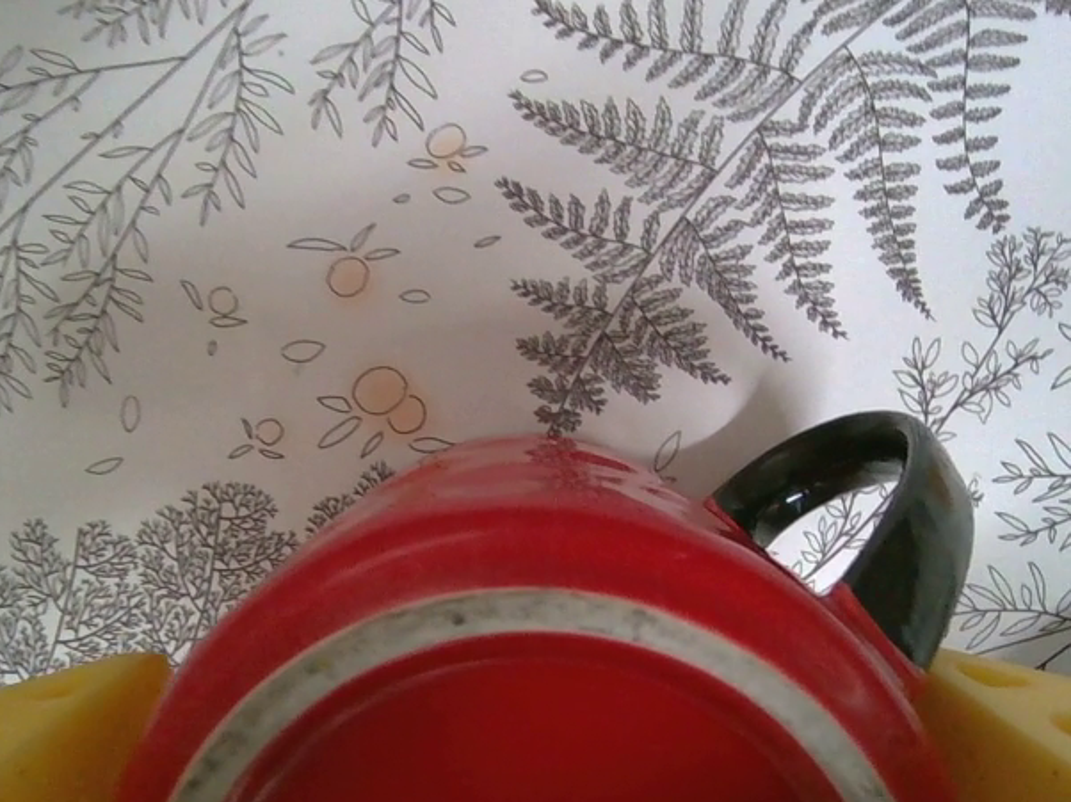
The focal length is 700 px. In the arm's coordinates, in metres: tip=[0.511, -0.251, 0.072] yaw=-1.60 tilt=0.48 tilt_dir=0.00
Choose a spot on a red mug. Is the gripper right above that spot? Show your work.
Red mug: pixel (534, 653)
Going straight down, the gripper lands at: (521, 681)
Error right in the picture ≈ 0.002 m
Error up in the picture ≈ 0.013 m
Picture right, in the arm's axes = (cos(yaw), sin(yaw)) = (cos(-1.60), sin(-1.60)) = (-0.029, -1.000)
Picture up, in the arm's axes = (-sin(yaw), cos(yaw)) = (1.000, -0.029)
Move = error right × picture right + error up × picture up = 0.002 × (-0.029, -1.000) + 0.013 × (1.000, -0.029) = (0.013, -0.002) m
Target = tip + move = (0.511, -0.251) + (0.013, -0.002) = (0.524, -0.253) m
Distance to move = √(0.013² + (-0.002)²) = 0.013 m
Lined up (within 0.02 m)? 0.013 < 0.02, so yes
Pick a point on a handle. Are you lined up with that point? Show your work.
Handle: pixel (906, 573)
Going straight down, the gripper lands at: (521, 681)
Error right in the picture ≈ 0.046 m
Error up in the picture ≈ 0.015 m
Picture right, in the arm's axes = (cos(yaw), sin(yaw)) = (cos(-1.60), sin(-1.60)) = (-0.029, -1.000)
Picture up, in the arm's axes = (-sin(yaw), cos(yaw)) = (1.000, -0.029)
Move = error right × picture right + error up × picture up = 0.046 × (-0.029, -1.000) + 0.015 × (1.000, -0.029) = (0.014, -0.046) m
Target = tip + move = (0.511, -0.251) + (0.014, -0.046) = (0.525, -0.297) m
Distance to move = √(0.014² + (-0.046)²) = 0.048 m
Lined up (within 0.02 m)? 0.048 ≥ 0.02, so no
